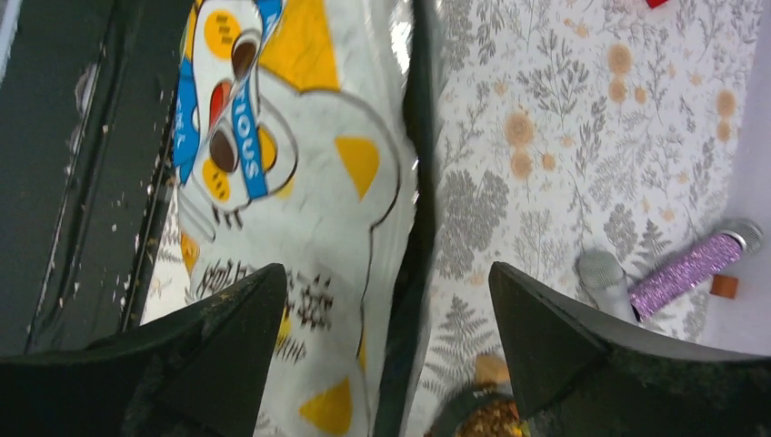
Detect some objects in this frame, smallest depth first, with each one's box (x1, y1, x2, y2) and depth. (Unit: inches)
- small brown wooden block: [476, 355, 510, 384], 16.6 in
- grey microphone: [577, 249, 637, 324], 17.9 in
- purple glitter microphone: [629, 219, 762, 320], 20.4 in
- small brown wooden block: [710, 275, 739, 300], 21.8 in

